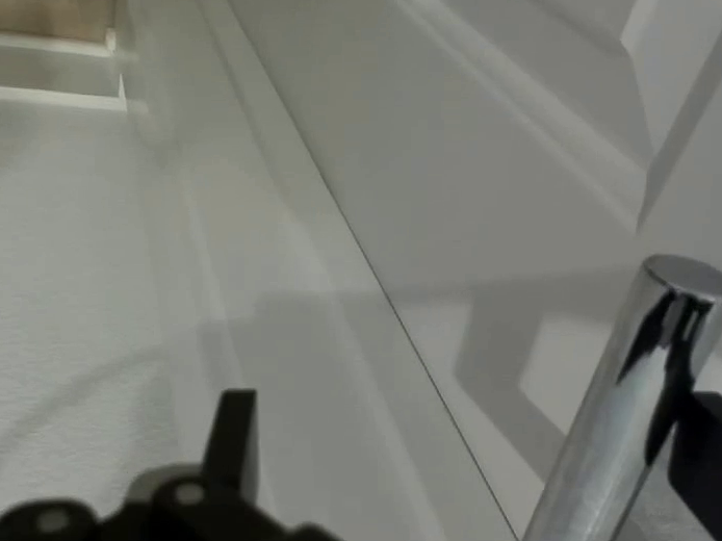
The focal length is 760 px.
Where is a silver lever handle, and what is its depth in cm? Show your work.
Pixel: (612, 446)
Opposite edges: (579, 410), (660, 449)
Apparent size = √((660 - 579)² + (449 - 410)²) = 90 px
Real size ≈ 1.9 cm
Distance from the camera = focal length × real size / apparent size = 760 × 1.9 / 90 = 16.0 cm
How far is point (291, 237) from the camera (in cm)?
46.2
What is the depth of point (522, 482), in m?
0.311
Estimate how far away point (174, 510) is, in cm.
11.1
